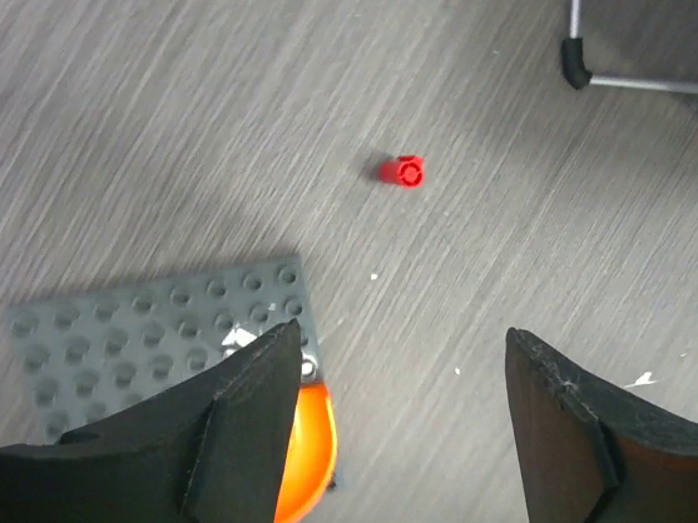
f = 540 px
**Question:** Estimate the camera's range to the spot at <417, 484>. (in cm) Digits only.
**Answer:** 30

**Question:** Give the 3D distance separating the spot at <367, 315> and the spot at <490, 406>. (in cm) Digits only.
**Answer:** 9

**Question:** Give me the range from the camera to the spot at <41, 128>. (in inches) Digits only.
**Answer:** 10

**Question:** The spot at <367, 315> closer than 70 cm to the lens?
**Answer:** Yep

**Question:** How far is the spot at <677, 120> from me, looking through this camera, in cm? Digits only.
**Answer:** 29

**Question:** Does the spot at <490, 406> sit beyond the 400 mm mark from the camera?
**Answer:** Nope

